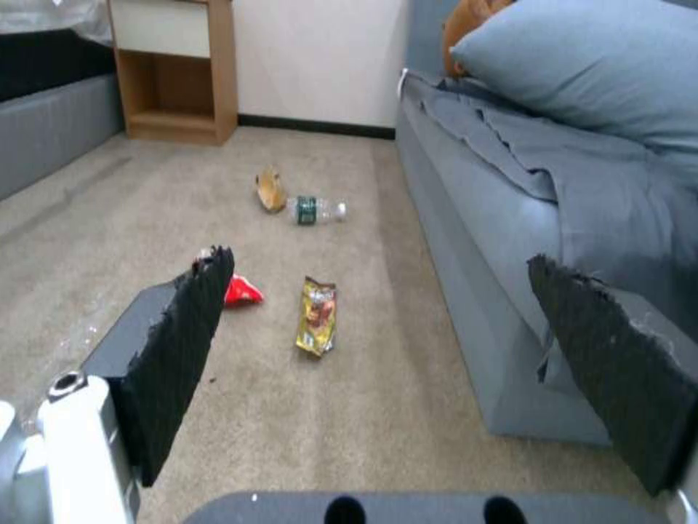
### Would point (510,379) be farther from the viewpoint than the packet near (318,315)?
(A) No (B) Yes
A

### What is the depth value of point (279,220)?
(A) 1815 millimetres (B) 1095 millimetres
B

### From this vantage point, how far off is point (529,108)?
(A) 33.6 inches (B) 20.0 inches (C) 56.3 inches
A

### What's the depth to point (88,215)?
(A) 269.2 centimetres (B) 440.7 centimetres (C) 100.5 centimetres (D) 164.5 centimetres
C

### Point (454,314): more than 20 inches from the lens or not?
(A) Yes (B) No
A

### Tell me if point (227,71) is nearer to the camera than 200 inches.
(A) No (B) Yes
B

